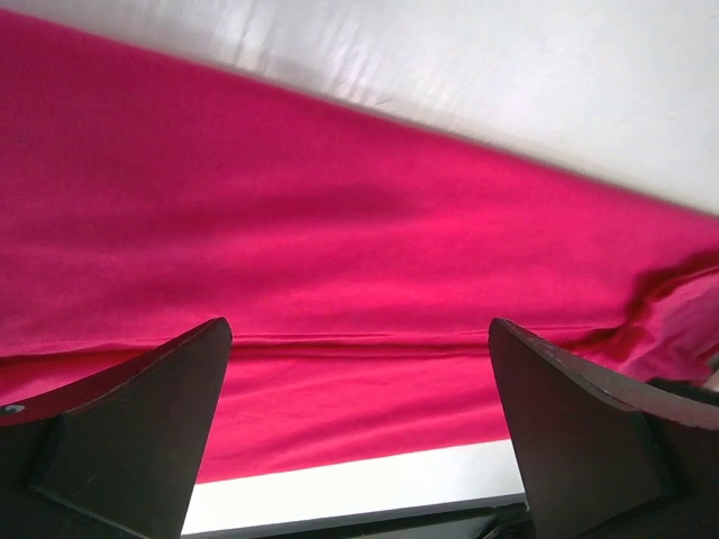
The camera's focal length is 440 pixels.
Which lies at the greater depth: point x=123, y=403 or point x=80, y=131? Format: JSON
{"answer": "point x=80, y=131"}
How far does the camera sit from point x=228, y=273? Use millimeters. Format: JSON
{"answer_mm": 169}
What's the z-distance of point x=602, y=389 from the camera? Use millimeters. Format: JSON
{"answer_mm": 85}
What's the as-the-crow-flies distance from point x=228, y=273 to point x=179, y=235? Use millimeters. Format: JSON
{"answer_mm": 25}
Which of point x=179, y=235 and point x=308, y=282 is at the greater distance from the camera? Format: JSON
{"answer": "point x=308, y=282"}
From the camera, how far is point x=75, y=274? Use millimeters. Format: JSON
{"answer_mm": 147}
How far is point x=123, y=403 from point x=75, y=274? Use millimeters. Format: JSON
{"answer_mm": 83}
